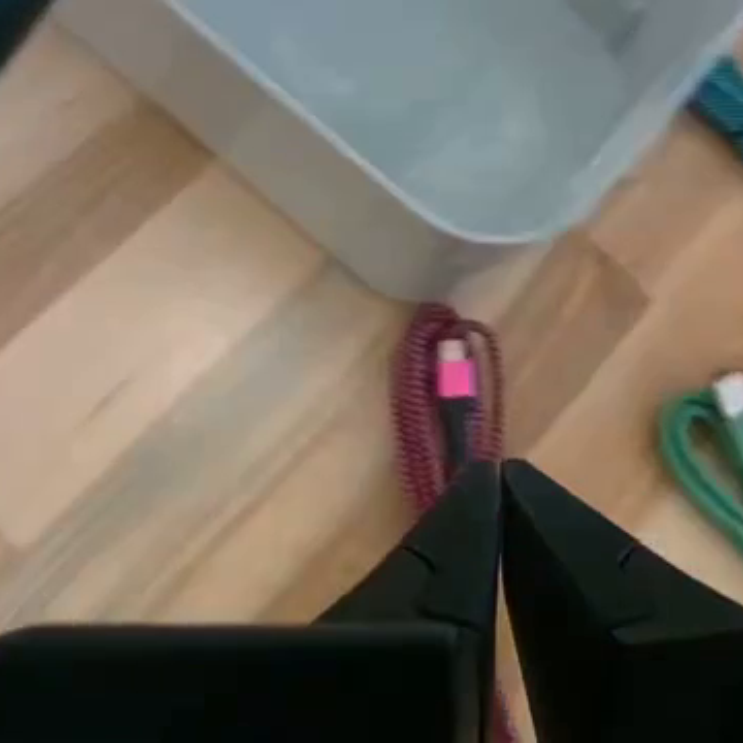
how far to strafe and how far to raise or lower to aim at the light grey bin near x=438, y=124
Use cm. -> Left 1.1 cm, then up 5.9 cm
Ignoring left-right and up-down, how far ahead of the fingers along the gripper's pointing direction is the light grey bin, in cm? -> About 13.4 cm
